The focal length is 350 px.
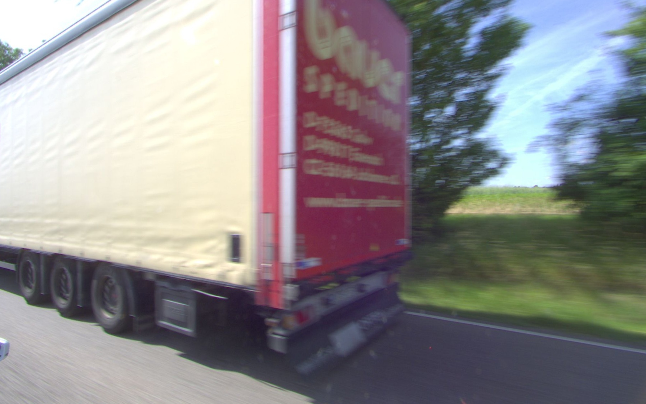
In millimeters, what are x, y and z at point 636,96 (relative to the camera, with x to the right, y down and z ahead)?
(5815, -1890, 6587)

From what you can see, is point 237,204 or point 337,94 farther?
point 237,204

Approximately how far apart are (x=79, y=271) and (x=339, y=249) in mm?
4055

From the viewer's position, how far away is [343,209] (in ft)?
8.72

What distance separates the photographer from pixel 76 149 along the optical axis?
15.6 feet

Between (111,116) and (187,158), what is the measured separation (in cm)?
158

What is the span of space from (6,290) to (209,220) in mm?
6348

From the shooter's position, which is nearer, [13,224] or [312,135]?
[312,135]

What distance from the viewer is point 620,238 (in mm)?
7455

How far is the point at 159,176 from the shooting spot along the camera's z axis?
3.65 metres

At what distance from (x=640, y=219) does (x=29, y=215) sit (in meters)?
10.7

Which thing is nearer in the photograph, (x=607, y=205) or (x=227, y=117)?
(x=227, y=117)

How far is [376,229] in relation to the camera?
3.21 meters

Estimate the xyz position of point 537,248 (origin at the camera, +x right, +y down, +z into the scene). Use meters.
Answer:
(4.09, 0.86, 6.77)

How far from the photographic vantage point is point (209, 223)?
3.22 metres

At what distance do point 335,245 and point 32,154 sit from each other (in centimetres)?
571

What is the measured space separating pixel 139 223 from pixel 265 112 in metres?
2.07

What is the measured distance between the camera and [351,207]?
2823 millimetres

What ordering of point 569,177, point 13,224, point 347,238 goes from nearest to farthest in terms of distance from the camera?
point 347,238
point 13,224
point 569,177

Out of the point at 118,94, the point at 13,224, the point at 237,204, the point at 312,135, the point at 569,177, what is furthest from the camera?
the point at 569,177

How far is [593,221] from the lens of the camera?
267 inches

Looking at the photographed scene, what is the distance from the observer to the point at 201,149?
3287 mm

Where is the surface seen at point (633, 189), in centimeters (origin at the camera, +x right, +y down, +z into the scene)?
(546, -21, 624)
